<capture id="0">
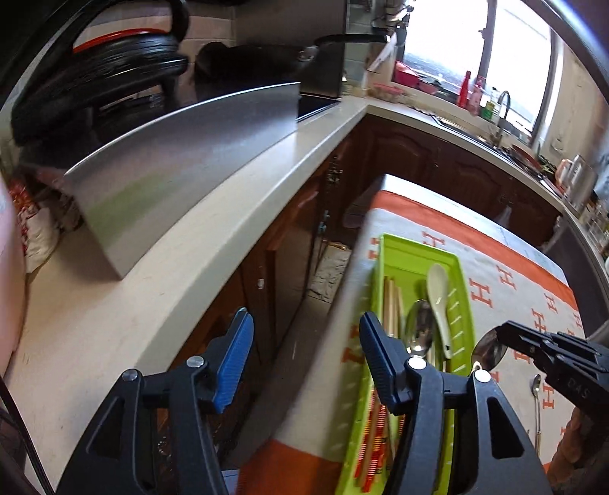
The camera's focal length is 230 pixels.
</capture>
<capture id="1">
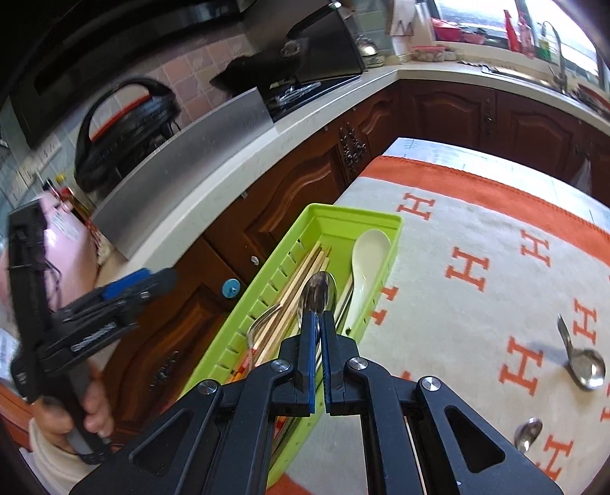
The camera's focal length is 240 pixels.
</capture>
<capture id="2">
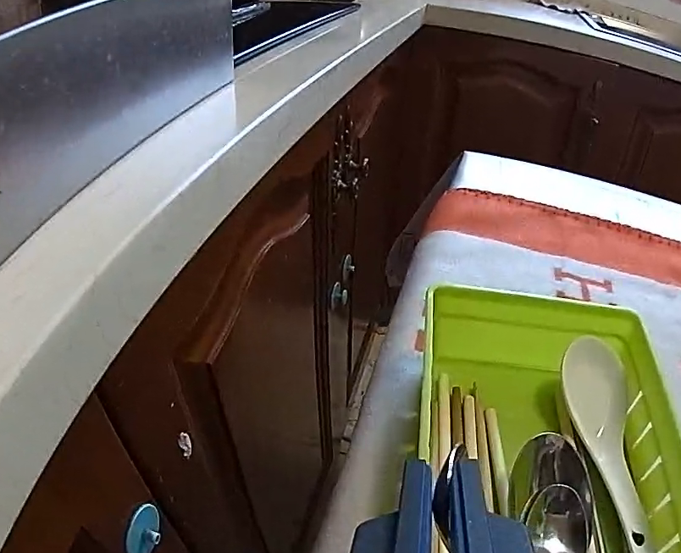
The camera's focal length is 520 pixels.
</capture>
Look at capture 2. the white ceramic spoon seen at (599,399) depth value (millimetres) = 231
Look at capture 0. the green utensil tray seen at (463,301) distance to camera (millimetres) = 223
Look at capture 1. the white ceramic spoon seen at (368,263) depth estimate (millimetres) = 234
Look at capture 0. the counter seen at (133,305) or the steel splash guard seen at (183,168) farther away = steel splash guard
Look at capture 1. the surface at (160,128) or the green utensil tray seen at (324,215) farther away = surface at (160,128)
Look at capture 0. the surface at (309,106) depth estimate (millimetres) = 513
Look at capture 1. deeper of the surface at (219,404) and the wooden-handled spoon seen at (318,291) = wooden-handled spoon seen at (318,291)
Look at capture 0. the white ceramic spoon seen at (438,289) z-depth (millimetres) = 256
